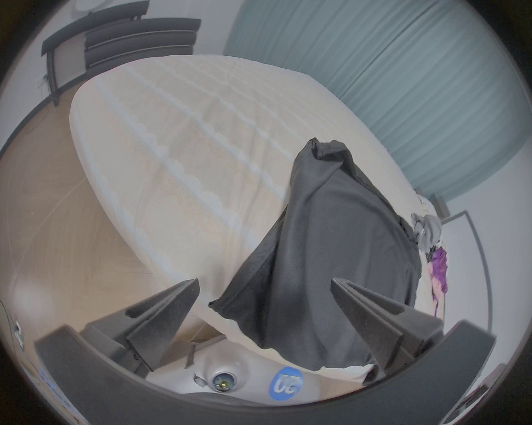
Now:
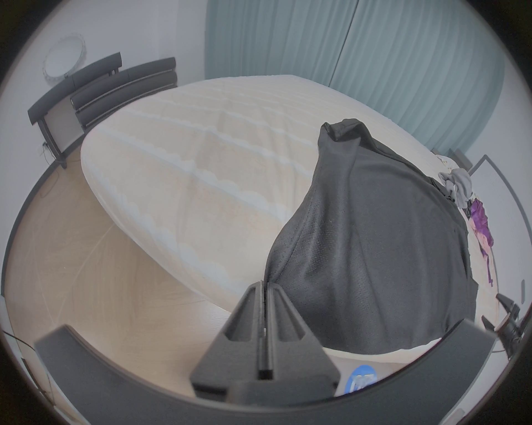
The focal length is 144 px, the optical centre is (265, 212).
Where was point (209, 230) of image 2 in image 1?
[163, 221]
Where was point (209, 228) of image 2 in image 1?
[164, 220]
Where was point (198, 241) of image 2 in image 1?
[152, 229]
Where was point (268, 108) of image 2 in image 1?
[264, 106]
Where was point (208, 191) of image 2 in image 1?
[172, 183]
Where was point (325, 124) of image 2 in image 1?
[314, 139]
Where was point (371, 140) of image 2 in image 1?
[353, 168]
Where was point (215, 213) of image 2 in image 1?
[173, 207]
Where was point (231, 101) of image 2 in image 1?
[230, 88]
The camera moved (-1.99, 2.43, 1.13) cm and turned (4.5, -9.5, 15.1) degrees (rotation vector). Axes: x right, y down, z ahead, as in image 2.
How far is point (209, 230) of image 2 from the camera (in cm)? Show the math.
In image 1: (163, 221)
Lens distortion: too large to triangulate
Depth by eye ≈ 11.7 cm
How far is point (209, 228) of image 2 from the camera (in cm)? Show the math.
In image 1: (164, 220)
Lens distortion: too large to triangulate
Depth by eye ≈ 11.7 cm
